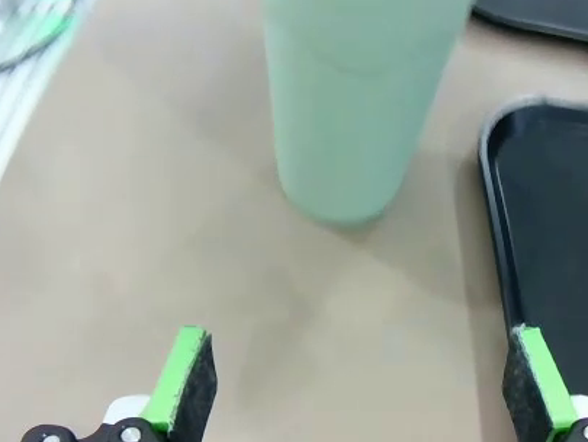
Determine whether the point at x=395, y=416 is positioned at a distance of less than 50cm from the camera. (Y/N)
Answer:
Y
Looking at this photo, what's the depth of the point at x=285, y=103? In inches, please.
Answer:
8.3in
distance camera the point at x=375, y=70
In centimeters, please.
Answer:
17.2cm
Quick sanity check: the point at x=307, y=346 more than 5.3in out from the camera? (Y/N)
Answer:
Y
